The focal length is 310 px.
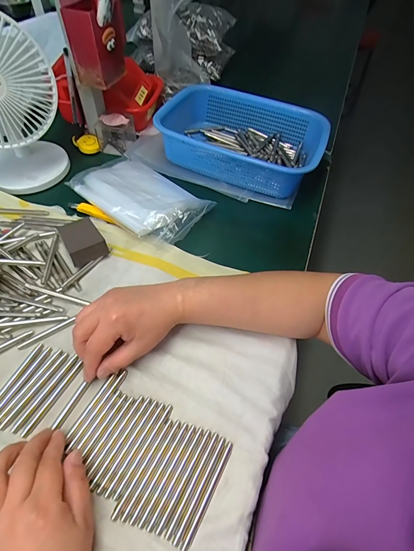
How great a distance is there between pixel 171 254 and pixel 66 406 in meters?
0.232

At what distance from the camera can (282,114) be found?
0.602 meters

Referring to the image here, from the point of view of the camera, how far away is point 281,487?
0.913 ft

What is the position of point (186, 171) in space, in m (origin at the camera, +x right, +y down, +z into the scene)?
(-0.038, -0.191, 0.571)

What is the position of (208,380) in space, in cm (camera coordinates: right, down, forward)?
(0.2, 12.0, 35.5)

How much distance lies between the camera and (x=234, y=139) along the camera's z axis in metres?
0.625

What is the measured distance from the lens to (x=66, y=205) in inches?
20.37

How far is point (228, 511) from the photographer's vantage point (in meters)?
0.286

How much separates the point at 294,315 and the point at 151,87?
24.73 inches

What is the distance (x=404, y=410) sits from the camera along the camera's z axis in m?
0.225

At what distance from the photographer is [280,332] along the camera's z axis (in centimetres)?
37.1

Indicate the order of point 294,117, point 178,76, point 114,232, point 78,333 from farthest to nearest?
point 178,76
point 294,117
point 114,232
point 78,333

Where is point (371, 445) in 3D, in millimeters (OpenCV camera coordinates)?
(123, 127, 233)

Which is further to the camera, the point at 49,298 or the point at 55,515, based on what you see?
the point at 49,298

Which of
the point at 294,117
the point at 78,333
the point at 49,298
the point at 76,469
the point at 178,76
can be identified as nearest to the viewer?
the point at 76,469

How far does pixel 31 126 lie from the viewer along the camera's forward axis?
0.478 metres

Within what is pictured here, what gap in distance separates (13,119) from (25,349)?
341 millimetres

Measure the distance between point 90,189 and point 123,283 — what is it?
18.5 cm

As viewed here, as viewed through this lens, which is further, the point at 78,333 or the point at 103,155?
the point at 103,155

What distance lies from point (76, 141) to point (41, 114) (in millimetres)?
128

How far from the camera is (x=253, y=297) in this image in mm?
357

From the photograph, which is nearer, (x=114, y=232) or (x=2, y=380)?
(x=2, y=380)

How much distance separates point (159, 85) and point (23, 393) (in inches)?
26.59
